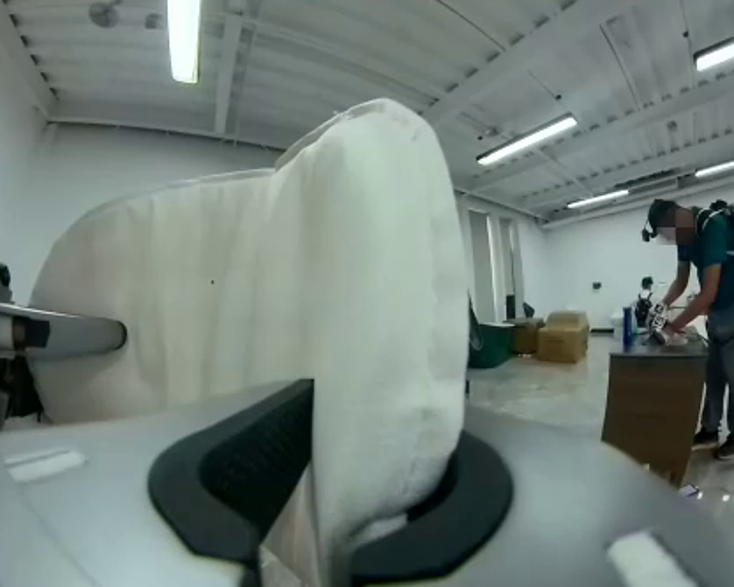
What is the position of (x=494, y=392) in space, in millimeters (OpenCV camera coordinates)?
(1384, 1088, 2766)

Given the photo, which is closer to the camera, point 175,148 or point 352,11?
point 352,11

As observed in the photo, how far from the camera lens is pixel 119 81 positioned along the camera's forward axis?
1326 mm

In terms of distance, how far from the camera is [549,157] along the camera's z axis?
2857 mm

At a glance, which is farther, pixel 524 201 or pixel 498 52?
pixel 524 201

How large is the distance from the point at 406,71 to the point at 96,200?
313.4 centimetres

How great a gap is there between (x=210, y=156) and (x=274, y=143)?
702mm

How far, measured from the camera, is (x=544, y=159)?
3051 millimetres

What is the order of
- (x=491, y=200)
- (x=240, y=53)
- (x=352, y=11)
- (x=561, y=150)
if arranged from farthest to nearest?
(x=491, y=200) > (x=561, y=150) > (x=240, y=53) > (x=352, y=11)

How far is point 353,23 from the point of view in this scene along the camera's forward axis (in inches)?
50.58

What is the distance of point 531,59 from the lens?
1.357 meters

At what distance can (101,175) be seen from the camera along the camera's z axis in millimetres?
1699

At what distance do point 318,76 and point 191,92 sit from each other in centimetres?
123.2

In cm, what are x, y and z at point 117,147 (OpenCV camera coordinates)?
(-250.3, -140.3, 175.2)

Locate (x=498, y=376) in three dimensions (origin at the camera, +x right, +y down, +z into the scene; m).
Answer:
(1.670, 1.077, 3.263)

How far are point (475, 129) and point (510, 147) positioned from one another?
48.1 centimetres

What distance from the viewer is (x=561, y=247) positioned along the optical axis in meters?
5.149

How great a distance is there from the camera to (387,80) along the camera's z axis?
1.886m

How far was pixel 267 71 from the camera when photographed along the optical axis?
1.648m

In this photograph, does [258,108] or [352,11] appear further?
[258,108]

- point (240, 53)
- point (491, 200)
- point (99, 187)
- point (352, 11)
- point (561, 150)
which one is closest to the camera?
point (352, 11)

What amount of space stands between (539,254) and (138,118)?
7.053m

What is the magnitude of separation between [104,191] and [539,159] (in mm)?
5194
